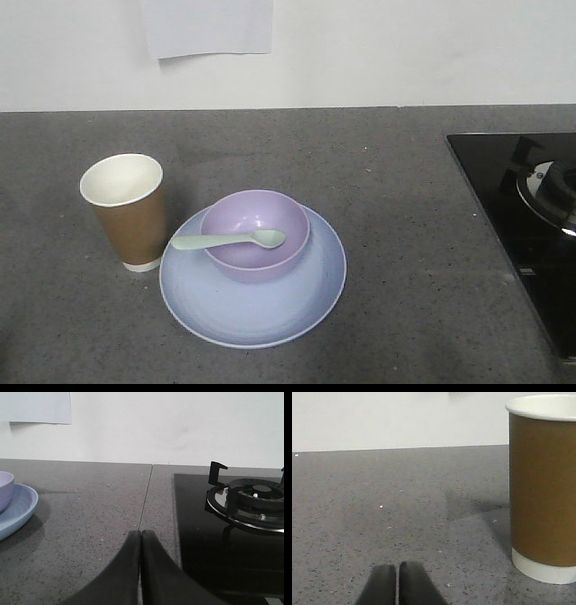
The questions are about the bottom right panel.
1. what is distance between the spot at pixel [439, 550] and the cup @ [567, 485]
Use inches.
4.6 inches.
2. Let me know how far beyond the spot at pixel [546, 452] the spot at pixel [439, 550] sits along the viewing direction. Use inches.
2.5 inches.
3. Quick one: depth of the cup @ [567, 485]? Use inches.
11.0 inches.
